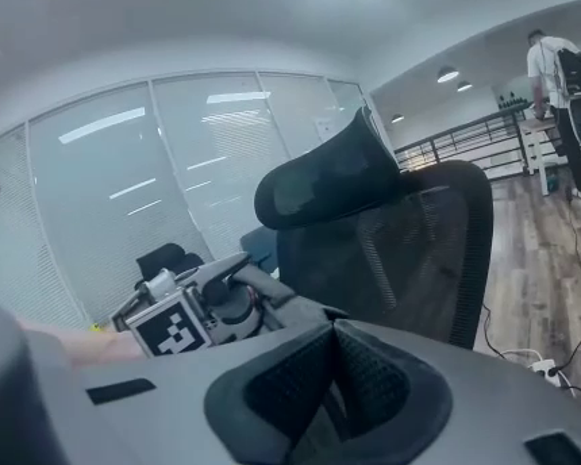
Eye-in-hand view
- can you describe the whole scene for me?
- it's an indoor office-like space seen from a gripper camera, with a dark mesh-backed chair with a headrest right in front. behind it are glass partitions with blinds, and on the left there's a device with a black and white square marker on it. over on the right, someone in a white top stands near a railing on a wood-look floor.
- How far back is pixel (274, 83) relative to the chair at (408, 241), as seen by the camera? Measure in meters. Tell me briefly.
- About 1.74 m.
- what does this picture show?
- a close view of a black mesh office chair in a room with glass walls, with a marker-tagged device on the left and a person standing in the background on the right.
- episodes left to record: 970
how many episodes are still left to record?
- 970 episodes
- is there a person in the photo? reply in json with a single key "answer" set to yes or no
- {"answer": "yes"}
